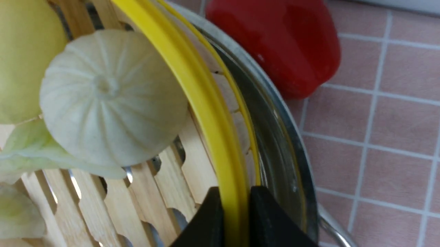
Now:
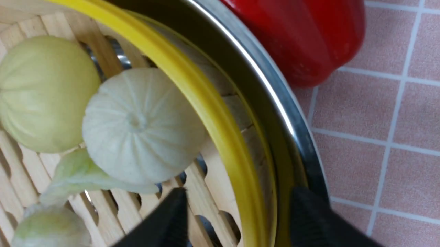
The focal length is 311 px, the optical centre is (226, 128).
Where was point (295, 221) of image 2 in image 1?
on the gripper
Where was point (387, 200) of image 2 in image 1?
[366, 191]
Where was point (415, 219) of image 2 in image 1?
[389, 207]
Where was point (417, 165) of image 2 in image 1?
[389, 162]
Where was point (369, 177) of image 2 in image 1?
[350, 172]
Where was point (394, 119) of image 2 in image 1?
[369, 125]
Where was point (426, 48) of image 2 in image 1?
[392, 69]
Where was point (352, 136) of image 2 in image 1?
[336, 138]
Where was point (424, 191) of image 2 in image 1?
[395, 183]
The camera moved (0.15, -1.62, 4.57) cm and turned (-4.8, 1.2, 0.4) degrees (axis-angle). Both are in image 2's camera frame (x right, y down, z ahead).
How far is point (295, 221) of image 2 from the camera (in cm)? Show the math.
Same point in image 1: it moves with the camera, so can't triangulate
Depth ≈ 10.9 cm
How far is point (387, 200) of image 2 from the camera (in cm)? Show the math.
Same point in image 1: (366, 191)
Lens distortion: small
With the camera's turn undone = (366, 191) rotated by (4.8, -1.2, -0.4) degrees = (357, 163)
Shift in y = 163 − 200 = -37 px
Pixels from centre = 163 − 128 = 35 px
Depth = (focal length × move down − pixels from centre × move ahead) ÷ shift = (311 × (-1.62) − 35 × 4.57) ÷ (-37) = (-503.82 − 159.95) ÷ (-37) = -663.77 ÷ (-37) = 17.9 cm
